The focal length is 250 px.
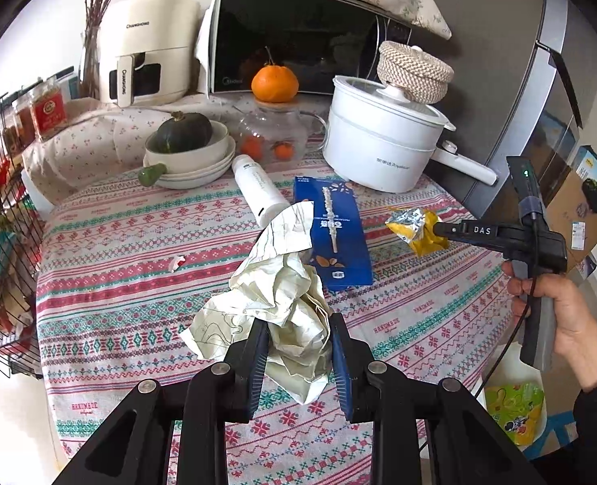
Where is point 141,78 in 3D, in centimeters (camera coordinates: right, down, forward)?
(-32.4, -34.7, 35.3)

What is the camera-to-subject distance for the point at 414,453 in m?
0.038

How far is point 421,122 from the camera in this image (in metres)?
0.315

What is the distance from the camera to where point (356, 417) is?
5.9 centimetres

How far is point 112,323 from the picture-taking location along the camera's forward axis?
20.1 centimetres

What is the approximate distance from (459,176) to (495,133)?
6.63 inches

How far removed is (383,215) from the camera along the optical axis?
1.283 ft

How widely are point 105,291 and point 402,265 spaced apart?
1.268 feet

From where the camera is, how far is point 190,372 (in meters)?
0.191

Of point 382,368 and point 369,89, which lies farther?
point 369,89

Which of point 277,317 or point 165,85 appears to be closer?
point 277,317

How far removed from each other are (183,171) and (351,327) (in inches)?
12.16

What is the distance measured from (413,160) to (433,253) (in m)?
0.160

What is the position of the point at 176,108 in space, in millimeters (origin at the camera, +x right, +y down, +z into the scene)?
(-252, -284, 418)

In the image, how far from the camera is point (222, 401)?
0.205 ft

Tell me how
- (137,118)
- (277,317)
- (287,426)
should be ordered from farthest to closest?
1. (137,118)
2. (287,426)
3. (277,317)

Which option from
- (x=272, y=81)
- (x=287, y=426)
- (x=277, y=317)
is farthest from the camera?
(x=272, y=81)

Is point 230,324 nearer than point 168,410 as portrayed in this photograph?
No

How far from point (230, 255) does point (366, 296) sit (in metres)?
0.171

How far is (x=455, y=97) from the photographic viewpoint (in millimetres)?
485

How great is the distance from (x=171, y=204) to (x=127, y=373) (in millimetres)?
250

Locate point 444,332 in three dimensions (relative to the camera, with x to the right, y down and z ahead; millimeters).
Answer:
(186, 111, 260)

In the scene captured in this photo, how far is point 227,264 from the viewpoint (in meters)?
0.283
